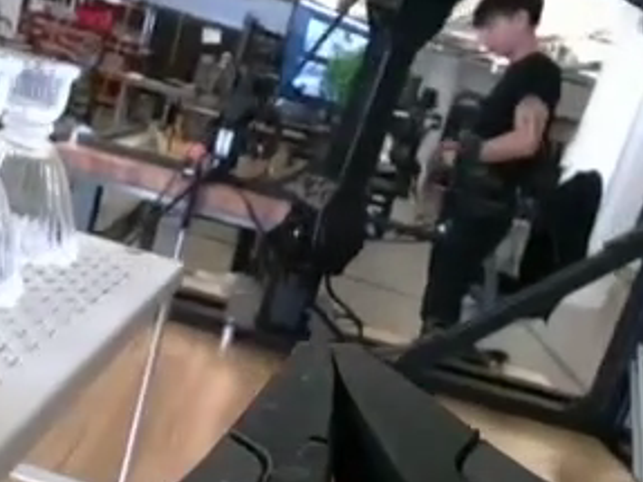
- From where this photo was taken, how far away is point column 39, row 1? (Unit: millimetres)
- Looks like 3480 mm.
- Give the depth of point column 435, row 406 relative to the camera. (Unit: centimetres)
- The depth is 8.3 cm.
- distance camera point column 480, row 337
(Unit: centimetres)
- I'd estimate 82.2 cm.
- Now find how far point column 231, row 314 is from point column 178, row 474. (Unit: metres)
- Looks like 0.326 m.
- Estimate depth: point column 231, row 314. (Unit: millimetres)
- The camera is 796 mm from point column 231, row 314.
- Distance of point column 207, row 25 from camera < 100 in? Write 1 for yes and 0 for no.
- 0
